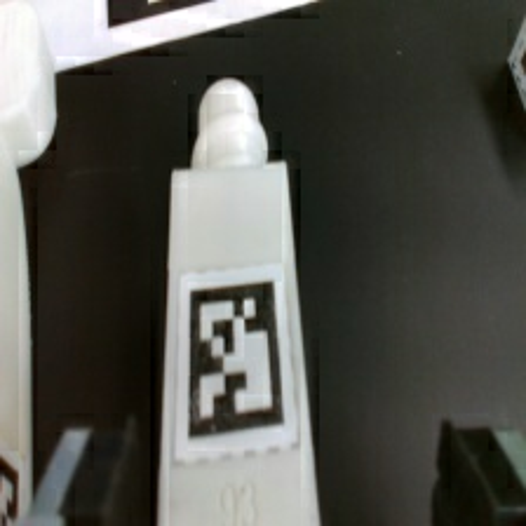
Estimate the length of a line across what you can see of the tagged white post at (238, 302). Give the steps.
Real size ≈ 2.9 cm
Edges: (170, 302), (297, 302)
Size in pixels = 297 − 170 = 127 px
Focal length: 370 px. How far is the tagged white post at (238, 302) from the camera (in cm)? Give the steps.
Depth = focal length × real size / size in pixels = 370 × 2.9 / 127 = 8.4 cm
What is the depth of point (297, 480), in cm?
7.1
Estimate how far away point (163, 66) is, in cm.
15.5
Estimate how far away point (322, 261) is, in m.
0.126
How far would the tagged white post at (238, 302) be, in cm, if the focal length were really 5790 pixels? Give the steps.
Depth = focal length × real size / size in pixels = 5790 × 2.9 / 127 = 132.2 cm
